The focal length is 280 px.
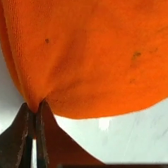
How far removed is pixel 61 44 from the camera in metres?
0.13

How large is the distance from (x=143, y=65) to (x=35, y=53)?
0.06 m

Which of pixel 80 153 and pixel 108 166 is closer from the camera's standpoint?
pixel 108 166

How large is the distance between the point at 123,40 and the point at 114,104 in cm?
3.7

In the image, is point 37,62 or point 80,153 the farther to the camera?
point 37,62

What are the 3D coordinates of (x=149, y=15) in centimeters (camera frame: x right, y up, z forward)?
(3.3, 3.5, 14.7)

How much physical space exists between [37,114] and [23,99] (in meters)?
0.03

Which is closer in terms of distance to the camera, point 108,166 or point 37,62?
point 108,166

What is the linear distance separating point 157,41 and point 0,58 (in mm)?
86

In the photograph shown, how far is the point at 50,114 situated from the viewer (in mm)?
123

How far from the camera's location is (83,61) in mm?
140

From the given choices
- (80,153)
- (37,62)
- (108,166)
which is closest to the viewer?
(108,166)

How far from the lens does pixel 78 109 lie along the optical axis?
6.00 inches

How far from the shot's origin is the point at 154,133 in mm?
264

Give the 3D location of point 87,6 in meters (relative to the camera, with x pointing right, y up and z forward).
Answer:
(0.002, 0.036, 0.129)

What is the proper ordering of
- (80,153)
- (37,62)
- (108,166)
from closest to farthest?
(108,166), (80,153), (37,62)

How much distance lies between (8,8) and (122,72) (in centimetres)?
7.2

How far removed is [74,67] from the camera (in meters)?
0.14

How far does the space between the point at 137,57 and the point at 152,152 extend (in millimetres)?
162

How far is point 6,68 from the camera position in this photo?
131 mm

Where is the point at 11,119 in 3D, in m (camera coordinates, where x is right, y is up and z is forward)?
(-0.041, -0.020, 0.153)

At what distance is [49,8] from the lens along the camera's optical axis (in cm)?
12.0

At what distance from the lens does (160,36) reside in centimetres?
15.7
